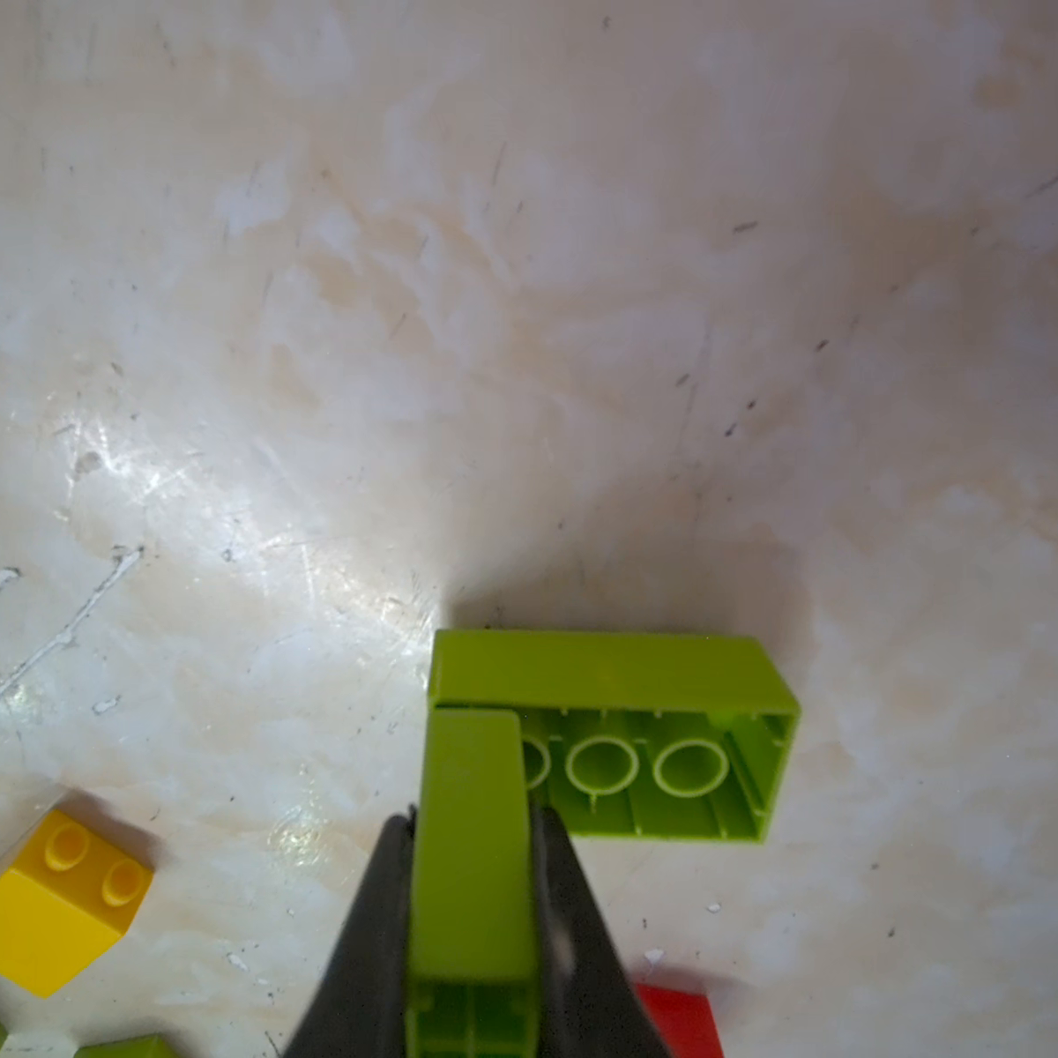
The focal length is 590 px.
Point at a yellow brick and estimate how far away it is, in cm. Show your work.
Location: (57, 905)
Edge pixels: (5, 870), (100, 954)
Size in the image = sqrt((100 - 5)**2 + (954 - 870)**2) = 127 px
Physical size ~ 3.1 cm
Depth = focal length * physical size / size in the image = 590 * 3.1 / 127 = 14.4 cm
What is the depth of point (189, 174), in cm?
9.3
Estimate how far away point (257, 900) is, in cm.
16.2
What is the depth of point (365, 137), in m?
0.090
